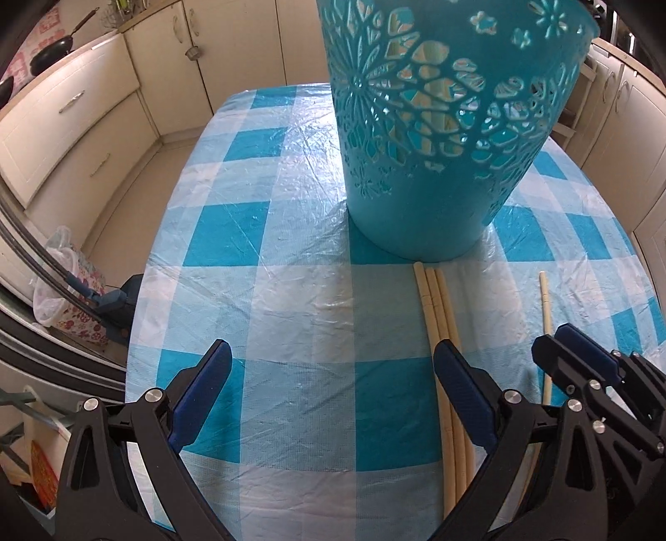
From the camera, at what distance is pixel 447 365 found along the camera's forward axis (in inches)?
3.74

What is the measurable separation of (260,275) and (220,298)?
2.8 cm

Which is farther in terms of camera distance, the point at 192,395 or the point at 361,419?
the point at 361,419

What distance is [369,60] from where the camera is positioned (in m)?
0.064

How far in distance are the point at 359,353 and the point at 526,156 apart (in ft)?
0.402

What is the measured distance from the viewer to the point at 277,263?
15.3 cm

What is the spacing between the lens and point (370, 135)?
0.094 meters

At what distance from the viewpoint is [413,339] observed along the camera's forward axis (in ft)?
0.414

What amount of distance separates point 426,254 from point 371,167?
0.063 metres

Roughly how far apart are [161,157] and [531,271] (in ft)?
4.742

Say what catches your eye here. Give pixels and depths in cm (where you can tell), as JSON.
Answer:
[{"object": "teal cut-out basket", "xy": [416, 208], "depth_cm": 11.3}, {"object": "single chopstick", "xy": [545, 312], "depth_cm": 12.5}, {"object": "plastic bag", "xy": [46, 303]}]

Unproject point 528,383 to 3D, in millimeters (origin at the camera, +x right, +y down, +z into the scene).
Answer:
(114, 65, 105)

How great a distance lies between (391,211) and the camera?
0.124m

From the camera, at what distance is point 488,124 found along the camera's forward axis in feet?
0.206

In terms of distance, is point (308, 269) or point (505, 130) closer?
point (505, 130)

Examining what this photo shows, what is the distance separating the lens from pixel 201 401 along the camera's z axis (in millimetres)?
77

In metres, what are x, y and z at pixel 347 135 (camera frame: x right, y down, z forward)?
(0.008, -0.063, 0.108)

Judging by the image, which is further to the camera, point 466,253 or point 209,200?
point 209,200
